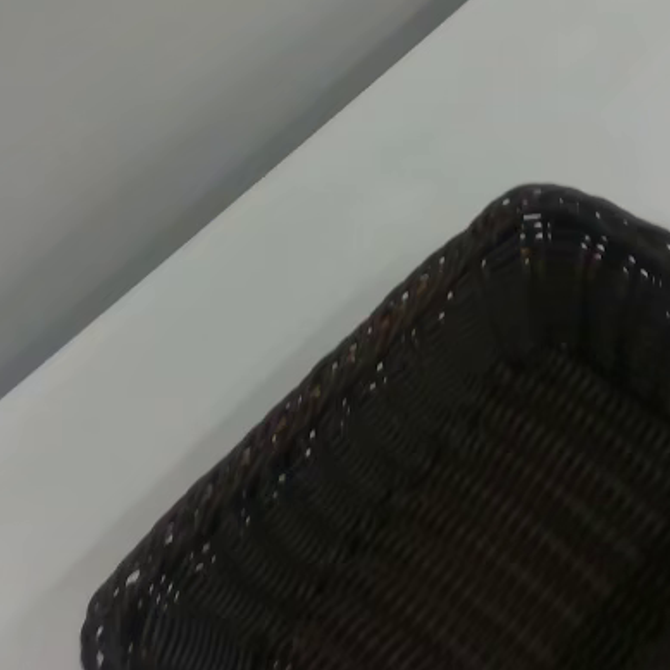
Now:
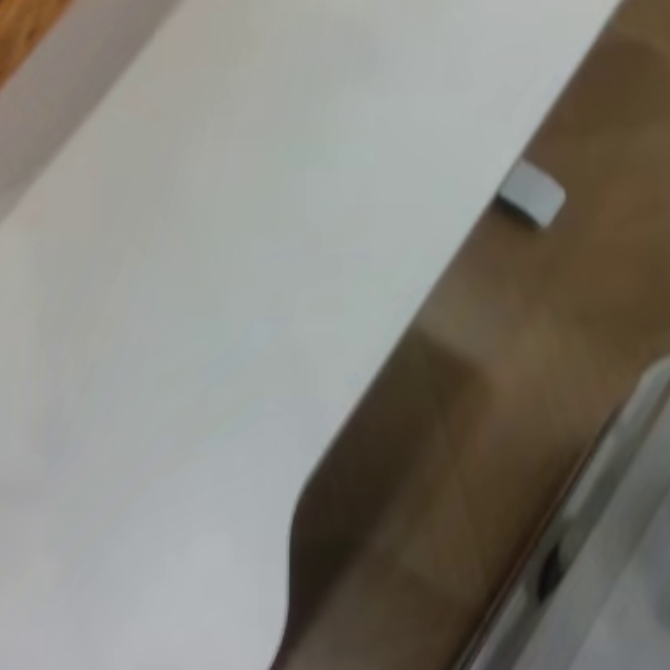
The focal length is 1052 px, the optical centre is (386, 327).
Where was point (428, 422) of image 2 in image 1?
out of view
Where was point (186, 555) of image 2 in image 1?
out of view
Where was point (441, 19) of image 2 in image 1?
out of view
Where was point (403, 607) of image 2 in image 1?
out of view
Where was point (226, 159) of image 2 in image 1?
out of view
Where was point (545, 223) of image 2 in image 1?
out of view
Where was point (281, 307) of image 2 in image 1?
out of view
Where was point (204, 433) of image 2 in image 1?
out of view
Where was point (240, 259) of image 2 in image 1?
out of view
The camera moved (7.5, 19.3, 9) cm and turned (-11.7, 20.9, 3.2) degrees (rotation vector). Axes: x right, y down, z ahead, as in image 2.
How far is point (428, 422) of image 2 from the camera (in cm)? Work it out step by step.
Match in image 1: out of view, so can't triangulate
Depth by eye ≈ 120.5 cm
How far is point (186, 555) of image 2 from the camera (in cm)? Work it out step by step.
Match in image 1: out of view, so can't triangulate
Depth by eye ≈ 36.1 cm
